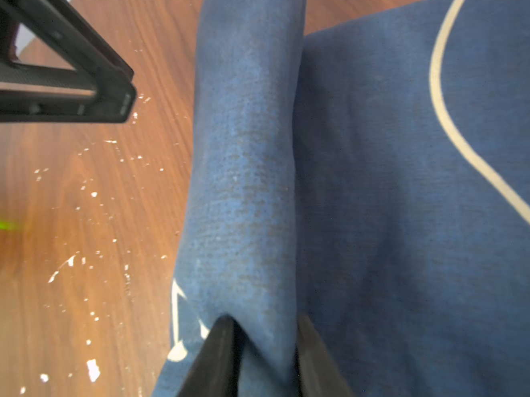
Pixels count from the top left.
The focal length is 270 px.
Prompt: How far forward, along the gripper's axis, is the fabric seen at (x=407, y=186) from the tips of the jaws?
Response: 5.1cm

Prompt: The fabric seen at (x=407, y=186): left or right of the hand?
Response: Right

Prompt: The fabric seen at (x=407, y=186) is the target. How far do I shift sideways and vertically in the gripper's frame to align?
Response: Right 7.8cm, up 2.7cm

